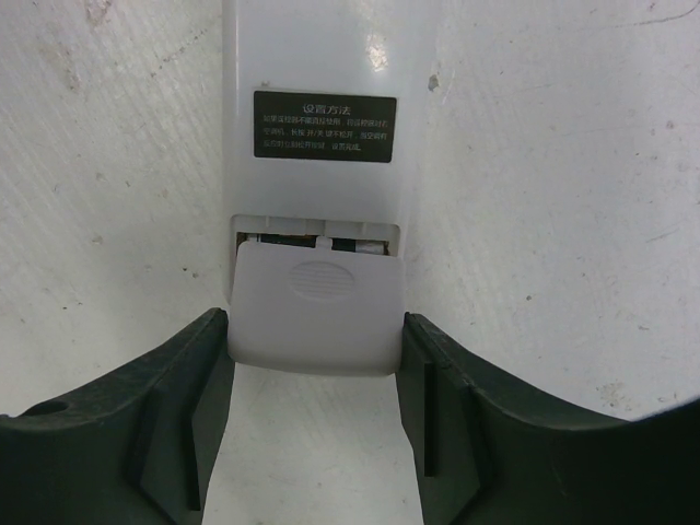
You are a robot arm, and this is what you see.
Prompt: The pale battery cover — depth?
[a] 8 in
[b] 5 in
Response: b

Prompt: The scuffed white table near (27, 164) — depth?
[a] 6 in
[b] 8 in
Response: a

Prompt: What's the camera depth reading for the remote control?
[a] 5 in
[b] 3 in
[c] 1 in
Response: a

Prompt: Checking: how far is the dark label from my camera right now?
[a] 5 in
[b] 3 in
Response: a

